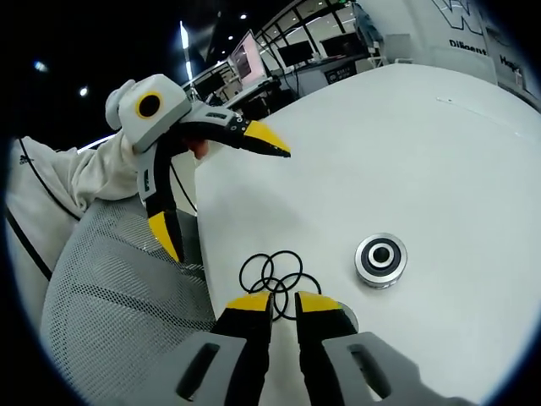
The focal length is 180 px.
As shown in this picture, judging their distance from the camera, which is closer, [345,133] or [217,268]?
[217,268]

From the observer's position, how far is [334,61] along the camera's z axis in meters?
1.478

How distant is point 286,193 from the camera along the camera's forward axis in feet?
0.788

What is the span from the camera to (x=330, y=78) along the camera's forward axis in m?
1.634

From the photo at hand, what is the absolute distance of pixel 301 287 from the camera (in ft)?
0.478

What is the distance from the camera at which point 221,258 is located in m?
0.214

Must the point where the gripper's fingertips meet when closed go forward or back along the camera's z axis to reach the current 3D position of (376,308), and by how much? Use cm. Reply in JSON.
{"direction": "back", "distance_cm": 2.1}

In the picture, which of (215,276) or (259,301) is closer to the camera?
(259,301)

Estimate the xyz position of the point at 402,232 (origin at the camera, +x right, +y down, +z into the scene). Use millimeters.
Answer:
(110, 22, 132)

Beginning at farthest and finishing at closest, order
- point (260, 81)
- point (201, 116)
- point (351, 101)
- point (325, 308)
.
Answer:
point (260, 81), point (351, 101), point (201, 116), point (325, 308)

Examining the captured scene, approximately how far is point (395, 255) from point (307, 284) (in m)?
0.078

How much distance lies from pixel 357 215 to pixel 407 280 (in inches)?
3.24

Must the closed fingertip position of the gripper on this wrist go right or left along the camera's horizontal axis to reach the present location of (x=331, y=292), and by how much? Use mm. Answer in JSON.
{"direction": "right", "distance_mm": 39}

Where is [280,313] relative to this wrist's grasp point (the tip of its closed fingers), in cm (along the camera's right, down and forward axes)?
(-0.3, 2.8, 0.9)

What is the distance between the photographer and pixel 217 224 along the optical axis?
0.267m

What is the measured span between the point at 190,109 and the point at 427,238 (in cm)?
26.7

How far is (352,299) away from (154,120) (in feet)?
0.783

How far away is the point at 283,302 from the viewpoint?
142 mm

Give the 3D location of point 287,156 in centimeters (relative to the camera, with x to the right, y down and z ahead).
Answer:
(0.8, -4.7, 15.9)

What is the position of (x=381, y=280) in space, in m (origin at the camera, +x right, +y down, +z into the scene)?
(0.071, 0.050, 0.102)

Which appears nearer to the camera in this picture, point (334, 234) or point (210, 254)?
point (334, 234)

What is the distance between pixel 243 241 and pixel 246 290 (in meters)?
0.067

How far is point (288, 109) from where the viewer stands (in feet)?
1.735

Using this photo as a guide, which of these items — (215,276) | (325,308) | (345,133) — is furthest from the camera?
(345,133)

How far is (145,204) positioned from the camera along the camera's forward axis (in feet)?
0.459

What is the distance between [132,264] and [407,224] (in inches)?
12.77

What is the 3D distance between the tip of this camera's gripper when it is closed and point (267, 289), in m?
0.039
